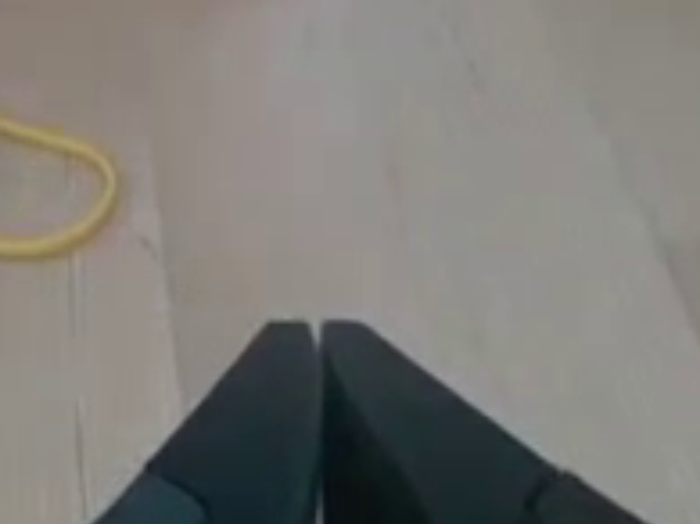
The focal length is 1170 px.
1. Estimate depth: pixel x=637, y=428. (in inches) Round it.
8 in
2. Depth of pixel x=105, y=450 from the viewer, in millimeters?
196 mm
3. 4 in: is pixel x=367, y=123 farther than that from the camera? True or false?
True
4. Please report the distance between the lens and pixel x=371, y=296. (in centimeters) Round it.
22 cm
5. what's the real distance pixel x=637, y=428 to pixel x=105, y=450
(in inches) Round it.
4 in
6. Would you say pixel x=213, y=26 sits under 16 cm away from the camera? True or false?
False
